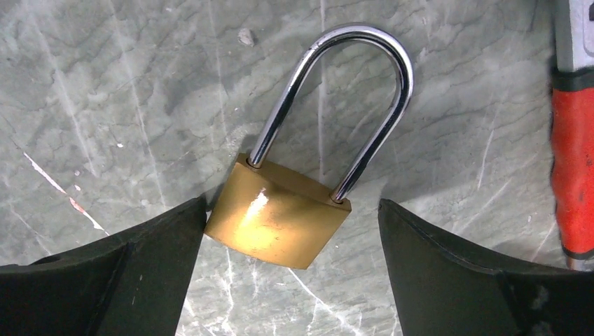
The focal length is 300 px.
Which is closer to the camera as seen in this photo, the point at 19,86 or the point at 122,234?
the point at 122,234

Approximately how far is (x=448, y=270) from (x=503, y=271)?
0.019 metres

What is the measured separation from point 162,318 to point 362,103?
11.0cm

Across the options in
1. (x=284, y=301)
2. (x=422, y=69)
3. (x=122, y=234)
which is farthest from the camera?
(x=284, y=301)

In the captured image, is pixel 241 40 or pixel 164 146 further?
pixel 164 146

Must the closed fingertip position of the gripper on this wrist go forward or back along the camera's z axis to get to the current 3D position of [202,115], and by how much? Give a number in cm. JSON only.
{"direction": "back", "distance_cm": 2.2}

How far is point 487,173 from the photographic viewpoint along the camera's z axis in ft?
0.473

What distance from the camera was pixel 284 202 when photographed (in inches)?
5.26

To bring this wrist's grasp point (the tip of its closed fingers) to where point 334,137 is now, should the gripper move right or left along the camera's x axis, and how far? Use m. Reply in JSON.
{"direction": "right", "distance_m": 0.020}

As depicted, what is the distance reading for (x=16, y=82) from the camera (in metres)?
0.119

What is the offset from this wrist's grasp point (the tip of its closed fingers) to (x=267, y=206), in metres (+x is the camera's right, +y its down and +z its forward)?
(-0.010, -0.001, -0.015)

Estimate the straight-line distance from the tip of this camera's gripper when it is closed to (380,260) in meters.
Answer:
0.067

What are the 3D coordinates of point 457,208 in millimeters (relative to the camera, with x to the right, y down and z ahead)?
(80, 22, 156)

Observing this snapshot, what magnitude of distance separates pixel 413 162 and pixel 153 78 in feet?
0.383

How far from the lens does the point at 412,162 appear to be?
141 mm

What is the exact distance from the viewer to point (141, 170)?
0.141 m

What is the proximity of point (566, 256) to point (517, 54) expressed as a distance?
12.5cm

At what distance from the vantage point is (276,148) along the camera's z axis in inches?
5.35

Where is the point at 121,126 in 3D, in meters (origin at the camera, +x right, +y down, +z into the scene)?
(-0.078, -0.017, 0.129)

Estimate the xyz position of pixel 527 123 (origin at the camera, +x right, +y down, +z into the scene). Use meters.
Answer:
(0.097, -0.019, 0.131)

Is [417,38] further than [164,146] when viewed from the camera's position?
No

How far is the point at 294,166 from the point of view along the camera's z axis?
0.141 m

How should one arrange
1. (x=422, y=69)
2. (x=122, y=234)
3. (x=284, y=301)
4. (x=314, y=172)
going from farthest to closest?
(x=284, y=301), (x=314, y=172), (x=422, y=69), (x=122, y=234)

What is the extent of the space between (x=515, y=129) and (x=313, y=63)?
9.4cm

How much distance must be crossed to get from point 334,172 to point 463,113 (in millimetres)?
61

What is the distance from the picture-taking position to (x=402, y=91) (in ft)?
0.400

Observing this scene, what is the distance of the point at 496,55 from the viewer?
0.115 m
